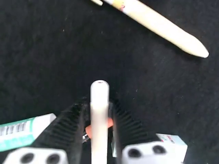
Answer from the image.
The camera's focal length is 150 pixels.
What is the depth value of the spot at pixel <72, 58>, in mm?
Its depth is about 116 mm.

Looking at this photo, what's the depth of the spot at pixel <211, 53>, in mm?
It's roughly 119 mm from the lens.

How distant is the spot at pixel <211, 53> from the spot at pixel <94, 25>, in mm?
Close to 91 mm.

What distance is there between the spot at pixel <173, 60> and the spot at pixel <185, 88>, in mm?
Close to 26 mm.

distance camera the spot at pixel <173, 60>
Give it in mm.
Roughly 119 mm from the viewpoint.

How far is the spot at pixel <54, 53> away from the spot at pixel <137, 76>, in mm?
Around 66 mm.

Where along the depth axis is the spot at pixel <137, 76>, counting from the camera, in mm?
It's roughly 121 mm from the lens.

